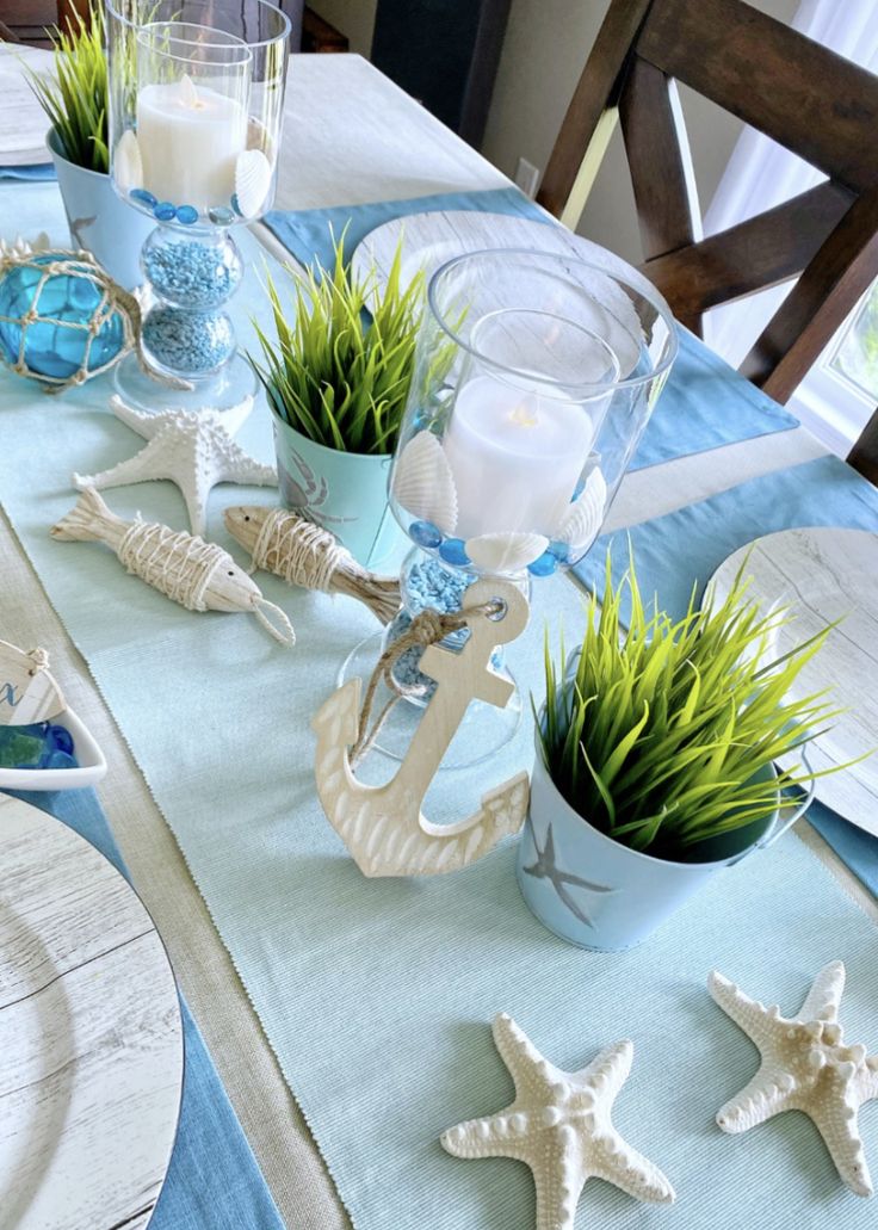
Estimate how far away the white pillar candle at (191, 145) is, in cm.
70.8
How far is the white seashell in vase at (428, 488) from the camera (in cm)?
53.4
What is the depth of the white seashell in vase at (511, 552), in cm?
52.5
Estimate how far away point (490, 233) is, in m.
1.053
